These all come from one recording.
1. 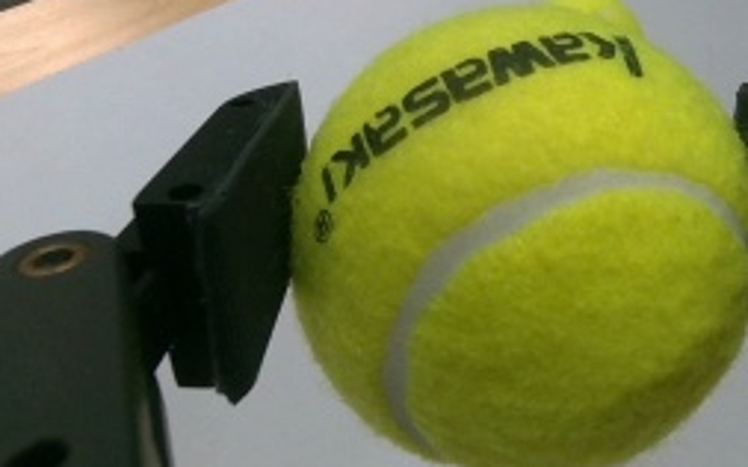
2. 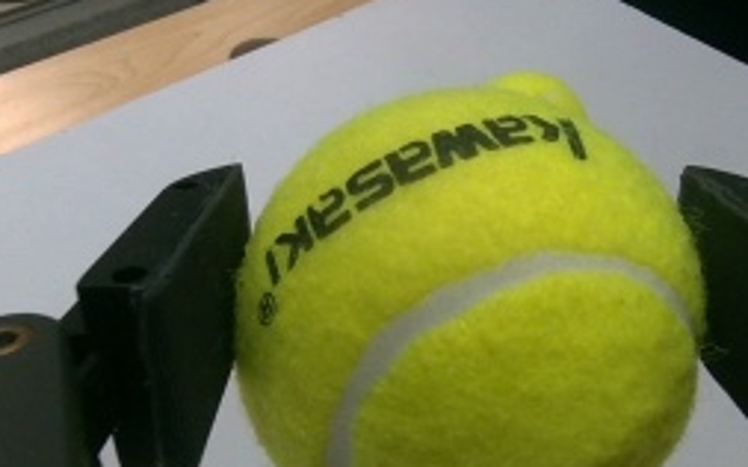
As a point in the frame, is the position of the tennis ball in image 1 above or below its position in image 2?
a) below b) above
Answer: b) above
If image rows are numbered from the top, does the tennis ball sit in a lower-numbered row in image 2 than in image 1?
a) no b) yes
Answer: a) no
